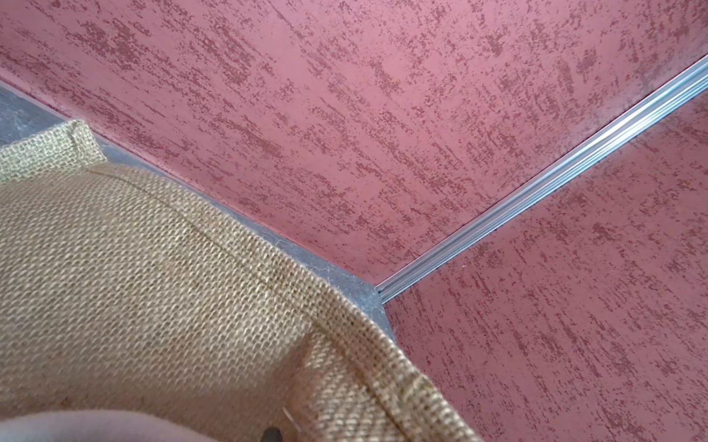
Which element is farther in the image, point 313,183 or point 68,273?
point 313,183

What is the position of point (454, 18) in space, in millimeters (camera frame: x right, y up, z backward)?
(132, 261, -545)

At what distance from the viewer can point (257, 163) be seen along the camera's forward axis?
605mm

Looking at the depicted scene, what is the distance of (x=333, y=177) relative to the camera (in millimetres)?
675

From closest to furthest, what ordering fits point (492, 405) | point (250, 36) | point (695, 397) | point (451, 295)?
point (250, 36) < point (695, 397) < point (492, 405) < point (451, 295)

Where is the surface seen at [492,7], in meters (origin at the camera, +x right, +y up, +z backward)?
(0.183, 0.274, -0.552)

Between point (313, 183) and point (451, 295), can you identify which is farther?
point (451, 295)

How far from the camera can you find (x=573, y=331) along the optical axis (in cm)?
72.8

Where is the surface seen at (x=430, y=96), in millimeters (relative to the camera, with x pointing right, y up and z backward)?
(116, 185, -621)

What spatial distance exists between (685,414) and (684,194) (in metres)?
0.34

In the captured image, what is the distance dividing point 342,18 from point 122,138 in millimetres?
354

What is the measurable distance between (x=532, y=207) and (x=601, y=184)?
0.396ft

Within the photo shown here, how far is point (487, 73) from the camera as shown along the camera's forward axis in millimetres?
626

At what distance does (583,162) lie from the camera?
83.0 centimetres

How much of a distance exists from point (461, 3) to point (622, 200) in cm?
48.8

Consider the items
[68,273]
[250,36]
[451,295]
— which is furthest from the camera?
[451,295]

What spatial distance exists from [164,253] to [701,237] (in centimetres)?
83.3

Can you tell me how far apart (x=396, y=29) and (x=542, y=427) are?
672 millimetres

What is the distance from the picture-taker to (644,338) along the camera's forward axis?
2.198ft

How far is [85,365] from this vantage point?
11.4 centimetres

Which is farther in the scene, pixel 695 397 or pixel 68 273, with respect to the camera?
pixel 695 397

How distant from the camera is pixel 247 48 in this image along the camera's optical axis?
0.48 m

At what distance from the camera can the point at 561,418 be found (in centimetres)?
68.5
